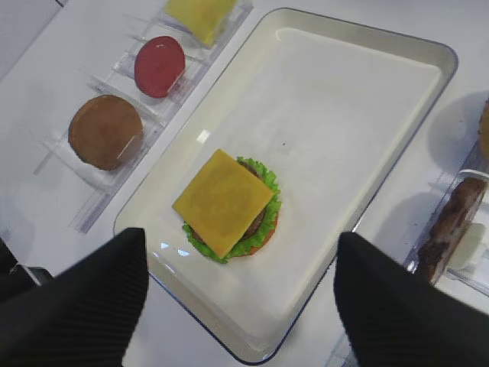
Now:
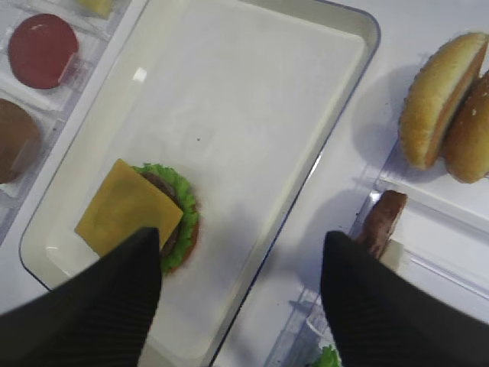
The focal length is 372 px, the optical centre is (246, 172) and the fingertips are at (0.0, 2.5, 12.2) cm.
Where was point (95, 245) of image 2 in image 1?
[190, 219]
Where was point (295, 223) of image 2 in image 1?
[371, 220]
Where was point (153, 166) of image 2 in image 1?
[244, 160]
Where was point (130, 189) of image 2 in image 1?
[227, 173]
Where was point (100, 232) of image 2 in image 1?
[195, 209]
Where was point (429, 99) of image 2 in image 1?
out of view
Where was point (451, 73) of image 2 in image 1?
out of view
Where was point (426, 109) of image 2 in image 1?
out of view
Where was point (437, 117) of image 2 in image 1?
out of view
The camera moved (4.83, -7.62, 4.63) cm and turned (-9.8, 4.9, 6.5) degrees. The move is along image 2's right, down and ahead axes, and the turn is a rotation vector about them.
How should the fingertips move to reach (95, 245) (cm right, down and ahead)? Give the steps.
Same point in image 1: (190, 219)
Lens distortion: small
With the camera's turn undone = (190, 219) rotated by (9.8, -4.9, -6.5) degrees = (160, 163)
Disparity in y = 163 - 245 = -82 px
Pixels from centre = 163 - 172 = -9 px
Depth = (focal length * move down - pixels from centre * move ahead) / disparity = (372 * (-7.62) - (-9) * 4.63) / (-82) = (-2834.64 - (-41.67)) / (-82) = -2792.97 / (-82) = 34.1 cm
Right of the camera ~ -13.6 cm
Down from the camera ~ 6.7 cm
From the fingertips = (right, down, depth) - fingertips = (-13.6, 6.7, 34.1) - (0.0, 2.5, 12.2) = (-13.6, 4.2, 21.9) cm
Between the fingers? no
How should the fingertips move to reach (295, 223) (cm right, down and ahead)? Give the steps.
Same point in image 1: (371, 220)
Lens distortion: small
With the camera's turn undone = (371, 220) rotated by (9.8, -4.9, -6.5) degrees = (337, 144)
Disparity in y = 144 - 223 = -79 px
Pixels from centre = 144 - 172 = -28 px
Depth = (focal length * move down - pixels from centre * move ahead) / disparity = (372 * (-7.62) - (-28) * 4.63) / (-79) = (-2834.64 - (-129.64)) / (-79) = -2705 / (-79) = 34.2 cm
Right of the camera = (x - centre x) * depth / focal length = (295 - 246) * 34.2 / 372 = 4.5 cm
Down from the camera = (y - centre y) * depth / focal length = (223 - 172) * 34.2 / 372 = 4.7 cm
From the fingertips = (right, down, depth) - fingertips = (4.5, 4.7, 34.2) - (0.0, 2.5, 12.2) = (4.5, 2.2, 22.0) cm
Between the fingers? no
